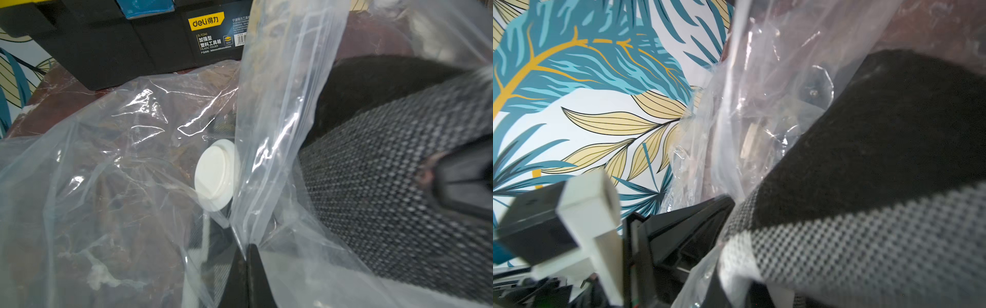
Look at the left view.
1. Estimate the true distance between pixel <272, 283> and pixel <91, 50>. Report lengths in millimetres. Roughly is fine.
~368 mm
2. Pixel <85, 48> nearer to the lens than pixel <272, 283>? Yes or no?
No
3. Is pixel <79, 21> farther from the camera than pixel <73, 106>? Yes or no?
No
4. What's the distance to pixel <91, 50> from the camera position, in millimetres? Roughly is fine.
~254 mm
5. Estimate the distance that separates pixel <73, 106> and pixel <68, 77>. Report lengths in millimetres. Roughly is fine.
~83 mm
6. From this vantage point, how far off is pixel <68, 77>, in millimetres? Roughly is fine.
~334 mm
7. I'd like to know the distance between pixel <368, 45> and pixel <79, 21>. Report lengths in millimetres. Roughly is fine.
~471 mm
